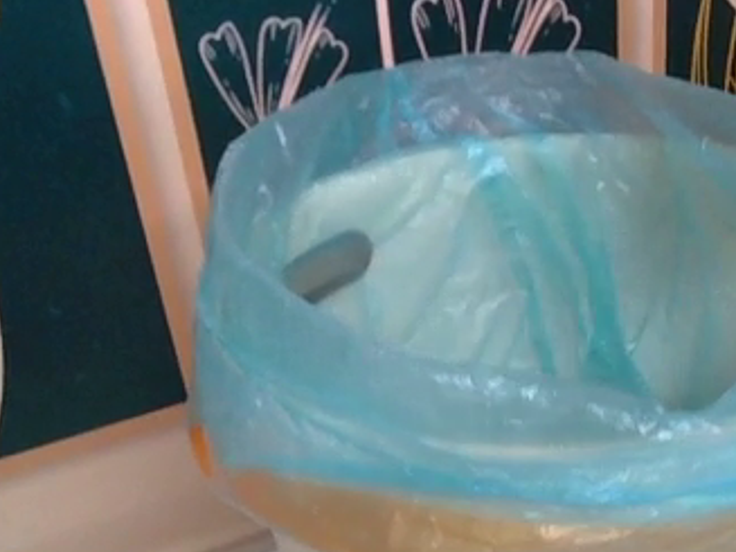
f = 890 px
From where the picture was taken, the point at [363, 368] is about 237 mm away.
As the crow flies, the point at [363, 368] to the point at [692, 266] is 239 mm.
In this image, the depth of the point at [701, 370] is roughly 437 mm.
